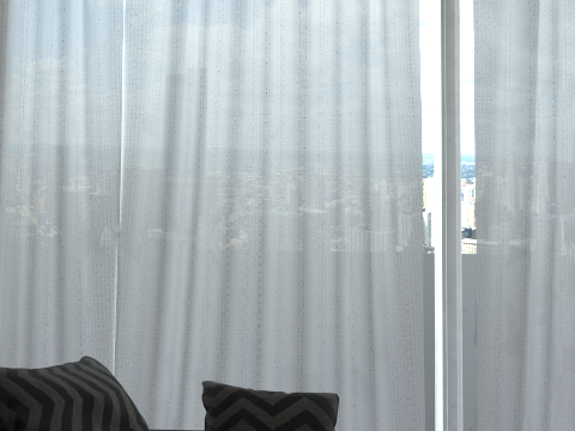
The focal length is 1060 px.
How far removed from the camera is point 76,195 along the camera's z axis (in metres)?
3.83

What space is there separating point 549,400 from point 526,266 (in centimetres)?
48

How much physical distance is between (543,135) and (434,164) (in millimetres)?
409

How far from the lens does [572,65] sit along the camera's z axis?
3977 mm

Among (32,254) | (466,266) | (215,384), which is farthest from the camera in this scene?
(466,266)

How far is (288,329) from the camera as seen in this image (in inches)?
152

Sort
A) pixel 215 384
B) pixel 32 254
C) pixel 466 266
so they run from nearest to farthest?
pixel 215 384 < pixel 32 254 < pixel 466 266

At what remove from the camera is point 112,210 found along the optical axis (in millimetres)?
3816

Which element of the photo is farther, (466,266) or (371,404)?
(466,266)

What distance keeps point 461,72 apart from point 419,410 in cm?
129

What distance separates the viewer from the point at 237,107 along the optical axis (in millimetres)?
3836

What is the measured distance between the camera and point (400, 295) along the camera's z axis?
12.8 feet

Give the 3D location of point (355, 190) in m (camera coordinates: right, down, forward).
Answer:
(0.25, -0.09, 3.92)

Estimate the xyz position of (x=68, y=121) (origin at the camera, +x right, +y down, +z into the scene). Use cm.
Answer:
(-79, -34, 379)

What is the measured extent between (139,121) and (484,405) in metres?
1.60

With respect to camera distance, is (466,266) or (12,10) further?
(466,266)

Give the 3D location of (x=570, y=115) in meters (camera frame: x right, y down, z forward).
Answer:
(1.04, -0.37, 3.97)

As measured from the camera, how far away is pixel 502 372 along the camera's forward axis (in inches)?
153

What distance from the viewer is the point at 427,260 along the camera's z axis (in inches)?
158

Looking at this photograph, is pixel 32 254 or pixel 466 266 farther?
pixel 466 266

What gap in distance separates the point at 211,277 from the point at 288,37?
93cm

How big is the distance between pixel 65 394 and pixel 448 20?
211cm

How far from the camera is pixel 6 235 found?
12.4 ft
